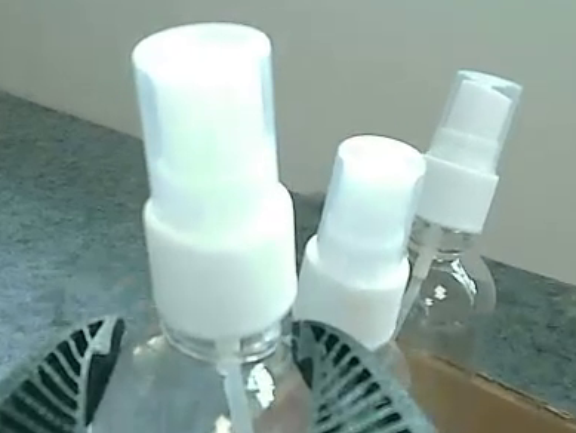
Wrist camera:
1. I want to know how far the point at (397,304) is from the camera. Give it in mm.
about 143 millimetres
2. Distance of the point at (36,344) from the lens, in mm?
about 278 millimetres
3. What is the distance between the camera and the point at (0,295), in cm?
about 30.5 centimetres
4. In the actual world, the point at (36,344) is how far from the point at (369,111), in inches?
about 8.9 inches
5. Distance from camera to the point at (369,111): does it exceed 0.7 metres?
no
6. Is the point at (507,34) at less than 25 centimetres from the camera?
no
